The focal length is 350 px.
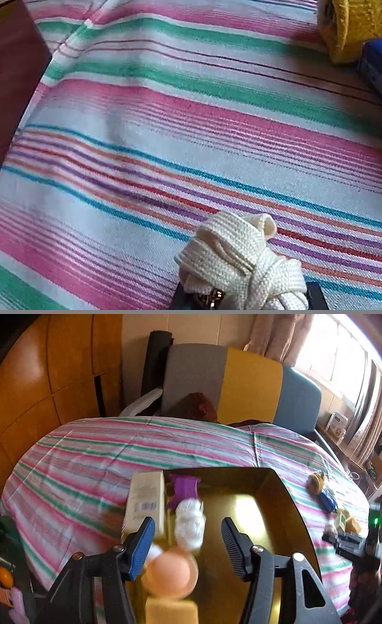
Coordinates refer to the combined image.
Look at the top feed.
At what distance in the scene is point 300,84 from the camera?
18.4 cm

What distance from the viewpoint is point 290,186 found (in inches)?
5.83

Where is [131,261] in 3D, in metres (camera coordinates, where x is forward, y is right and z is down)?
(0.140, -0.025, 0.043)

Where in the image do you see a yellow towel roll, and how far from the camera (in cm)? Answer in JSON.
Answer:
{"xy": [370, 9], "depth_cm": 16.6}

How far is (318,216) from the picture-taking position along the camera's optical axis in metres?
0.137

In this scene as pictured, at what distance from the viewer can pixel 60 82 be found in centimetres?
23.0

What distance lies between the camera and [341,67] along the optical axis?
0.188m

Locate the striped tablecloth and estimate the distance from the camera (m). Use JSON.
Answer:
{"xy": [134, 120], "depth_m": 0.187}

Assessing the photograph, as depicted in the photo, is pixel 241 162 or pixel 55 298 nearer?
pixel 55 298

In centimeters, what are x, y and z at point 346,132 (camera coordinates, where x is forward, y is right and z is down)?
(16.0, 7.5, -1.2)

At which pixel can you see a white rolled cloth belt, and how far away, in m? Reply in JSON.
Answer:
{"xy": [243, 286], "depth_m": 0.100}

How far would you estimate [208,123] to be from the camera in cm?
17.8

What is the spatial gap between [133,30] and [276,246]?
0.606ft

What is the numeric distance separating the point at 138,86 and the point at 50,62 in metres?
0.098

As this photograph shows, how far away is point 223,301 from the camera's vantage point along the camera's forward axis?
101 millimetres

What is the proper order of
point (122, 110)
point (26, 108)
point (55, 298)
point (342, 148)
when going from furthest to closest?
point (26, 108), point (122, 110), point (342, 148), point (55, 298)

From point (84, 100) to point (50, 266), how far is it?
0.102 meters

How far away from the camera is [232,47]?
0.213 m

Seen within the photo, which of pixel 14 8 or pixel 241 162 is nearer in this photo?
pixel 241 162

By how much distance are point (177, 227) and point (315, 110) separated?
9.1cm
